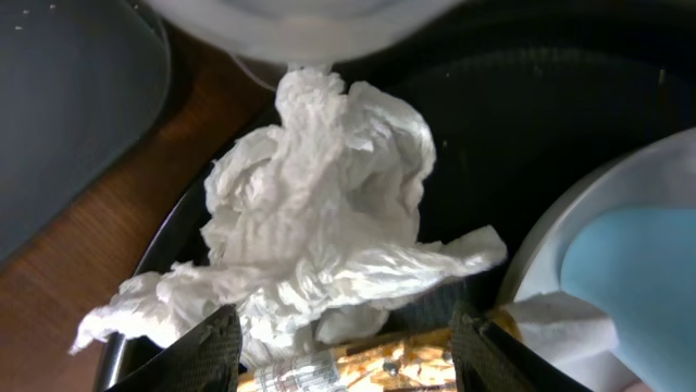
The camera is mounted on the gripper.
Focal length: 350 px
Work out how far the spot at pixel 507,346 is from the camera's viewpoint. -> 2.7 inches
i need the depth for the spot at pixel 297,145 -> 3.9 inches
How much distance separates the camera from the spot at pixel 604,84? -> 5.8 inches
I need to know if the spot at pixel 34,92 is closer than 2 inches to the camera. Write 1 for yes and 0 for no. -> 0
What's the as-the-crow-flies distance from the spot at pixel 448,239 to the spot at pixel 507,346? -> 3.3 inches
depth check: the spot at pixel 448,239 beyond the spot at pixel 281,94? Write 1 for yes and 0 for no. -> 1
